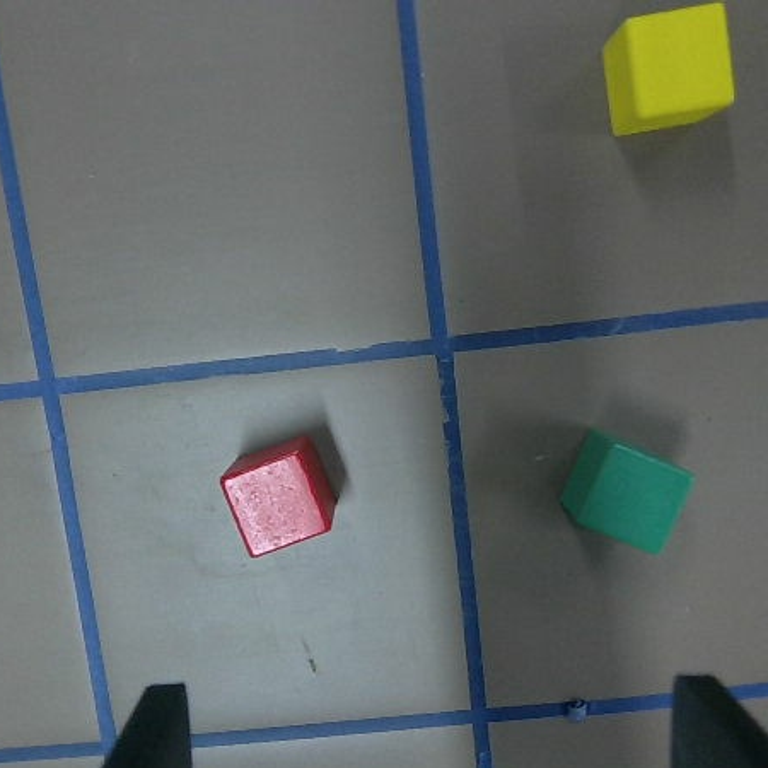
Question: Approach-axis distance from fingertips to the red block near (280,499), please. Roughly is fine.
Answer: Looks like 28 cm.

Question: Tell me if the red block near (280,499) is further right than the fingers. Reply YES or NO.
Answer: NO

